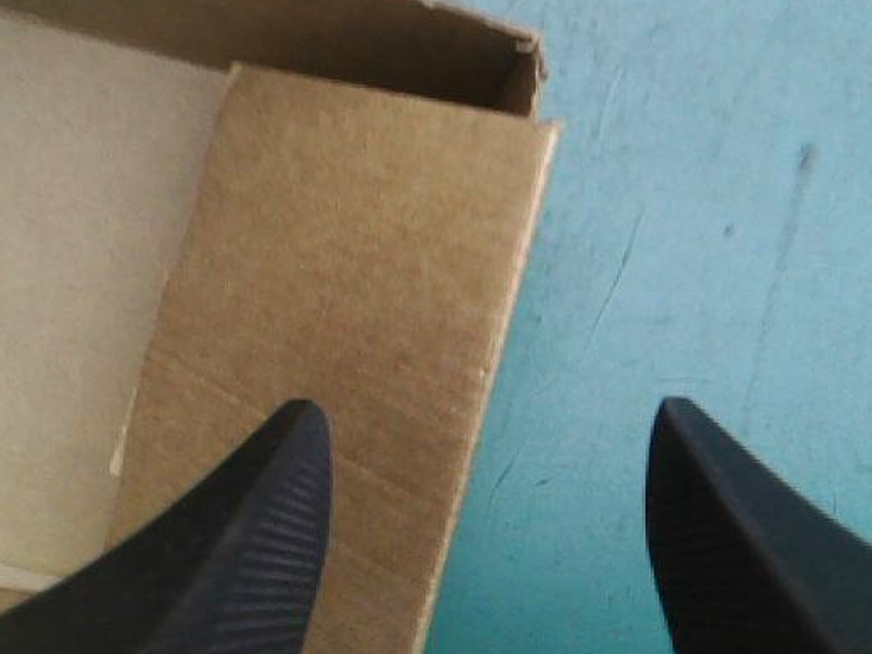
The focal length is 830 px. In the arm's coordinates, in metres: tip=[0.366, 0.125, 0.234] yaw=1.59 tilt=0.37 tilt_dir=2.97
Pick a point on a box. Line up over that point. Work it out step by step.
Box: at (147, 76)
Where the gripper would land: (443, 335)
Gap right in the image ≈ -0.096 m
Gap up in the image ≈ 0.082 m
Image right, in the arm's axes = (cos(yaw), sin(yaw)) = (cos(1.59), sin(1.59)) = (-0.019, 1.000)
Image up, in the arm's axes = (-sin(yaw), cos(yaw)) = (-1.000, -0.019)
Move = gap right × image right + gap up × image up = -0.096 × (-0.019, 1.000) + 0.082 × (-1.000, -0.019) = (-0.080, -0.098) m
Target = tip + move = (0.366, 0.125) + (-0.080, -0.098) = (0.286, 0.027) m
Distance to move = √((-0.080)² + (-0.098)²) = 0.127 m
Already lined up (within 0.02 m)? 0.127 ≥ 0.02, so no
